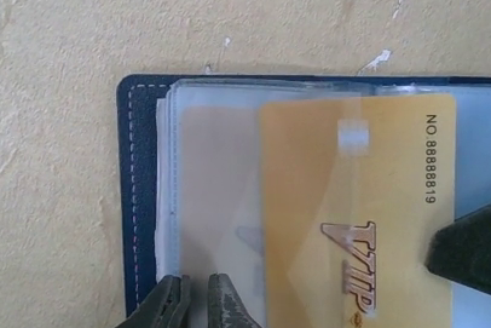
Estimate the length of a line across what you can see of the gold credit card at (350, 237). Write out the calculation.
Real size ≈ 4.8 cm
Edge pixels: (264, 237), (431, 237)
Size in pixels = 431 − 264 = 167 px
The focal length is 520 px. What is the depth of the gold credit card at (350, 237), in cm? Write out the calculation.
Distance from the camera = focal length × real size ÷ size in pixels = 520 × 4.8 ÷ 167 = 14.9 cm
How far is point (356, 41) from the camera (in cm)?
16.0
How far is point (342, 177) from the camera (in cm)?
15.1
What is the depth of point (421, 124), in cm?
14.7
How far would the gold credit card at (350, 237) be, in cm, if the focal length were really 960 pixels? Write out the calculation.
Distance from the camera = focal length × real size ÷ size in pixels = 960 × 4.8 ÷ 167 = 27.6 cm
